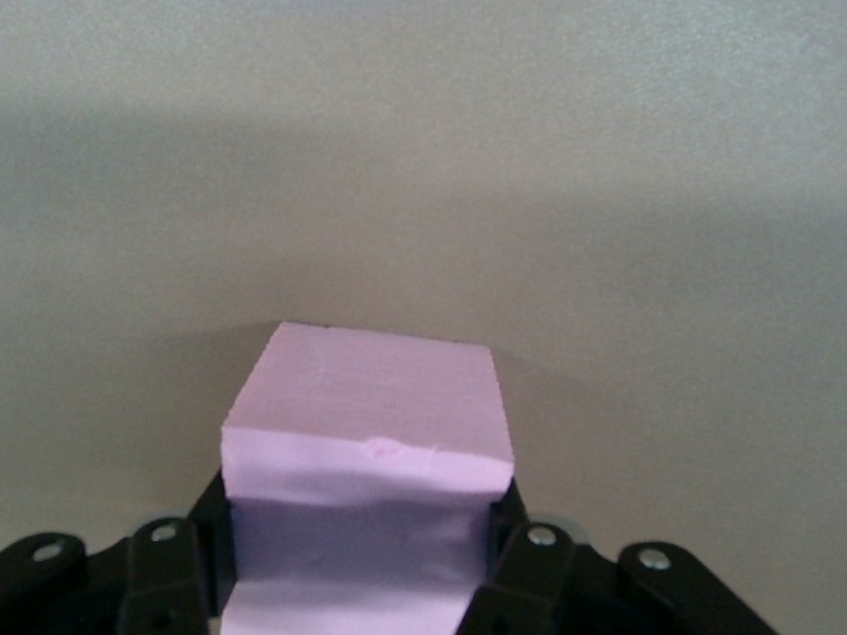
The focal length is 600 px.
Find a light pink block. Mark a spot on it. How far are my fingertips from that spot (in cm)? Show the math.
Where the fingertips would meet: pixel (368, 497), depth ≈ 16.4 cm
Light pink block: pixel (365, 449), depth ≈ 12.9 cm
Ahead = object depth - fingertip depth = 12.9 - 16.4 = -3.5 cm
Right of the fingertips ≈ 0.1 cm
Down from the fingertips ≈ -2.4 cm
Straight-line distance = sqrt(ahead^2 + right^2 + down^2) = sqrt((-3.5)^2 + 0.1^2 + (-2.4)^2) = 4.2 cm
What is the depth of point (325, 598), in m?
0.14
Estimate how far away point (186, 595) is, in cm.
8.9
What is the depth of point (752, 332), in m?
0.17
